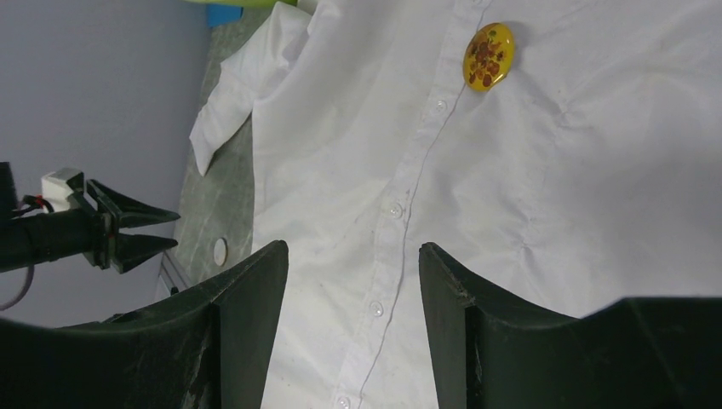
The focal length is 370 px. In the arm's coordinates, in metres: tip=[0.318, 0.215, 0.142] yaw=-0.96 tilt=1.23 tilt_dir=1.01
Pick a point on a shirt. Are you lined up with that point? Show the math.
Shirt: at (552, 172)
Where the gripper would land, going straight down: (505, 256)
Error right in the picture: about 0.032 m
Error up in the picture: about 0.049 m
Picture right, in the arm's axes = (cos(yaw), sin(yaw)) = (cos(-0.96), sin(-0.96)) = (0.574, -0.819)
Picture up, in the arm's axes = (-sin(yaw), cos(yaw)) = (0.819, 0.574)
Move = error right * picture right + error up * picture up = 0.032 * (0.574, -0.819) + 0.049 * (0.819, 0.574) = (0.058, 0.002) m
Goal = tip + move = (0.318, 0.215) + (0.058, 0.002) = (0.376, 0.217) m
Distance to move = sqrt(0.058^2 + 0.002^2) = 0.058 m
Lined up (within 0.02 m)? 0.058 >= 0.02, so no
